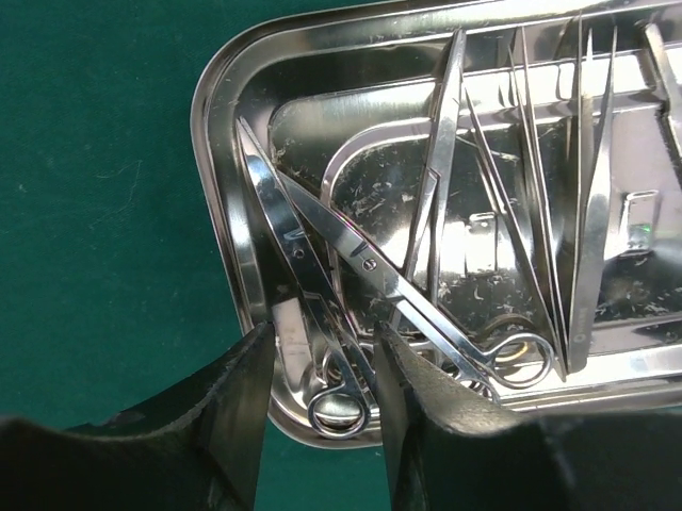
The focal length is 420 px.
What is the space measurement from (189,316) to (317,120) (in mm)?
91

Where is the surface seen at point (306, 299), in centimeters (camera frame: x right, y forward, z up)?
(-1.6, 16.2, -1.6)

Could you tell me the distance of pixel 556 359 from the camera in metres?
0.177

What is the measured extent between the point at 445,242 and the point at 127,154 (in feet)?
0.386

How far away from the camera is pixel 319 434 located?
0.621 feet

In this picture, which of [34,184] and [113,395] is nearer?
[34,184]

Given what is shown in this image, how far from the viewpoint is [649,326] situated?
0.173m

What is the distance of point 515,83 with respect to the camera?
0.448ft

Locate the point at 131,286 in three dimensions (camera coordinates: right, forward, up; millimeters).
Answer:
(-84, 160, -11)

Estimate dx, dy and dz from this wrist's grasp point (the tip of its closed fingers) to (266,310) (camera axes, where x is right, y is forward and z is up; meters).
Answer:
(-0.024, 0.015, 0.004)

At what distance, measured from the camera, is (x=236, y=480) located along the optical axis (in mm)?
87

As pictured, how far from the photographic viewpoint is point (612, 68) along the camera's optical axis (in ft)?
0.441

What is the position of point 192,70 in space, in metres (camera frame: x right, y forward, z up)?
(-0.050, 0.133, 0.061)

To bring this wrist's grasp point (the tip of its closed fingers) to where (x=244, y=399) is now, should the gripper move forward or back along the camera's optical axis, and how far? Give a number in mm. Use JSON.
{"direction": "back", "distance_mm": 53}

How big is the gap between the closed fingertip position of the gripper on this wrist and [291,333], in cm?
2.5

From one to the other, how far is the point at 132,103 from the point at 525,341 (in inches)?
6.79

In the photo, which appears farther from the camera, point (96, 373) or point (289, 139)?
point (96, 373)

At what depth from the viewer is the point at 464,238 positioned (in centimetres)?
15.7

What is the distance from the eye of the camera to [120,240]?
0.153 meters

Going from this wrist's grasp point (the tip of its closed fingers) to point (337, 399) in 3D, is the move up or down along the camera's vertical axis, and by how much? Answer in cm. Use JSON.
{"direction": "down", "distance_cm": 3.7}

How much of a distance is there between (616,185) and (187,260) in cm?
16.1

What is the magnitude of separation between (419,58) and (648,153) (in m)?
0.089

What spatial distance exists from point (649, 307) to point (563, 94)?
0.317 feet

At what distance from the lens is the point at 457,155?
0.477ft
